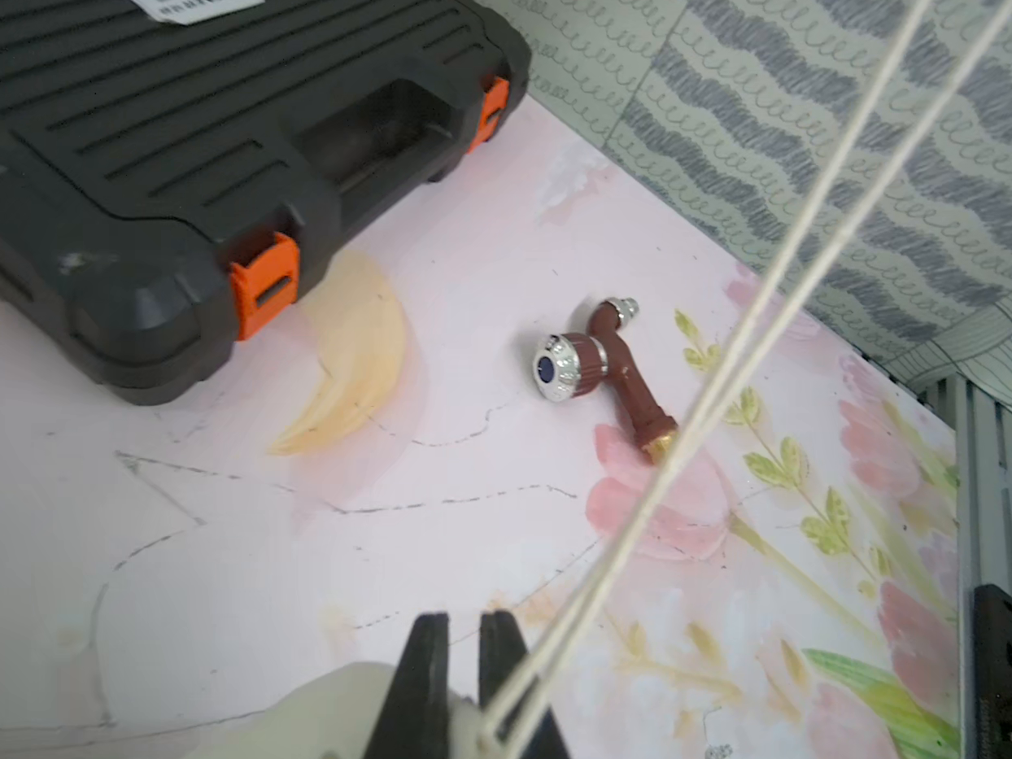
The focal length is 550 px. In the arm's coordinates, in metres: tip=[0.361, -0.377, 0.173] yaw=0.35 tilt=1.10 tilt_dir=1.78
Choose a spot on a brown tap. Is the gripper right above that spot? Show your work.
Brown tap: at (579, 359)
Going straight down, the gripper lands at: (352, 701)
Error right in the picture ≈ 0.110 m
Error up in the picture ≈ 0.160 m
Picture right, in the arm's axes = (cos(yaw), sin(yaw)) = (cos(0.35), sin(0.35)) = (0.939, 0.343)
Picture up, in the arm's axes = (-sin(yaw), cos(yaw)) = (-0.343, 0.939)
Move = error right × picture right + error up × picture up = 0.110 × (0.939, 0.343) + 0.160 × (-0.343, 0.939) = (0.048, 0.188) m
New position = tip + move = (0.361, -0.377) + (0.048, 0.188) = (0.409, -0.189) m
Distance to move = √(0.048² + 0.188²) = 0.194 m
Lined up (within 0.02 m)? 0.194 ≥ 0.02, so no
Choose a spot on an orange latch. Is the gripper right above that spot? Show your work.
Orange latch: at (498, 91)
Going straight down, the gripper lands at: (352, 701)
Error right in the picture ≈ 0.058 m
Error up in the picture ≈ 0.349 m
Picture right, in the arm's axes = (cos(yaw), sin(yaw)) = (cos(0.35), sin(0.35)) = (0.939, 0.343)
Picture up, in the arm's axes = (-sin(yaw), cos(yaw)) = (-0.343, 0.939)
Move = error right × picture right + error up × picture up = 0.058 × (0.939, 0.343) + 0.349 × (-0.343, 0.939) = (-0.065, 0.348) m
New position = tip + move = (0.361, -0.377) + (-0.065, 0.348) = (0.296, -0.029) m
Distance to move = √((-0.065)² + 0.348²) = 0.354 m
Lined up (within 0.02 m)? 0.354 ≥ 0.02, so no
